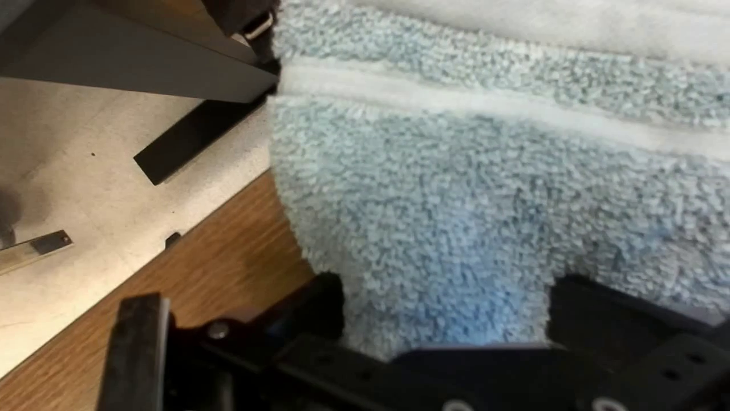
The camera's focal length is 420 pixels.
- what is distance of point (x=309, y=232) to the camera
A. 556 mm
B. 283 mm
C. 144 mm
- C
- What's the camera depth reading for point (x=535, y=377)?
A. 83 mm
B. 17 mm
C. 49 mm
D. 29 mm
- A
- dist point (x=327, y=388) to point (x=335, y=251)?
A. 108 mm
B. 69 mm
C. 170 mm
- B
